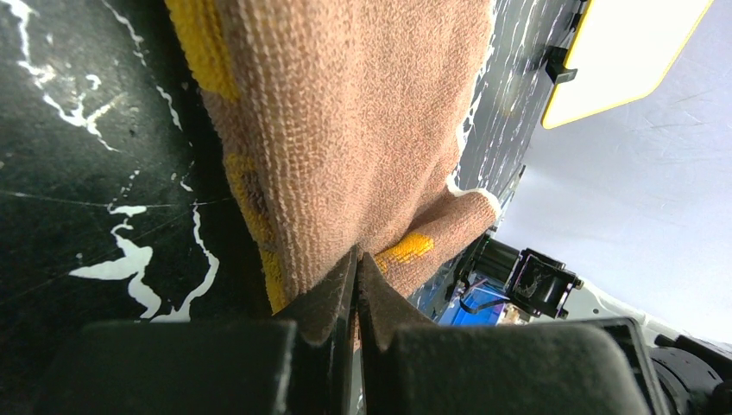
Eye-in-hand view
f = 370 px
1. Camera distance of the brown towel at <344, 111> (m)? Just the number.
0.082
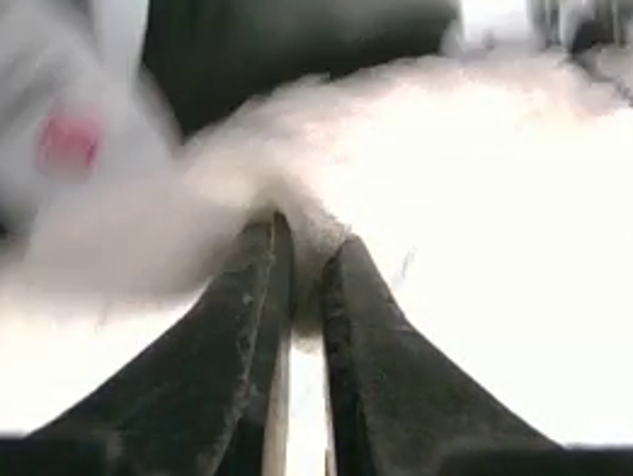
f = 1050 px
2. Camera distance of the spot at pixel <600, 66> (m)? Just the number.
0.155
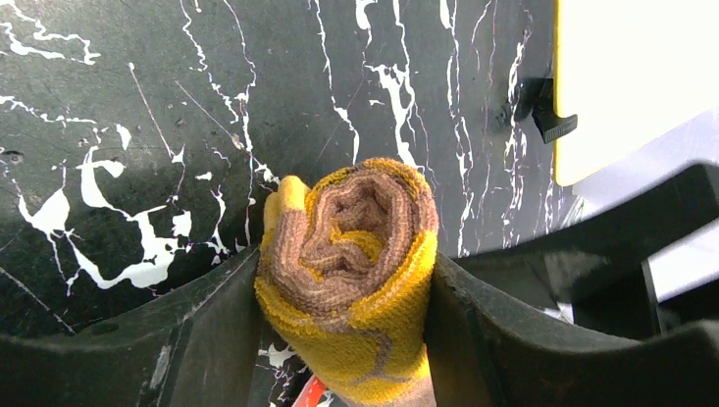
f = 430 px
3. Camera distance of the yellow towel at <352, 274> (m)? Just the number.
0.124
